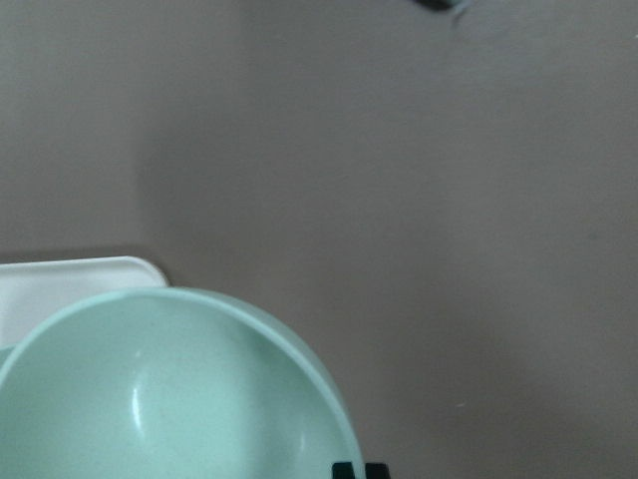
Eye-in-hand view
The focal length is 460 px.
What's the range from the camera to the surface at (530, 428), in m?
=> 0.299 m
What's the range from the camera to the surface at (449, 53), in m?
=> 0.298 m
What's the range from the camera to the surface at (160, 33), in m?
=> 0.344 m
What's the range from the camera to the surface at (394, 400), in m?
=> 0.319 m
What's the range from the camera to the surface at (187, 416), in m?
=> 0.207 m
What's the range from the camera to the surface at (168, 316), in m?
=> 0.204 m
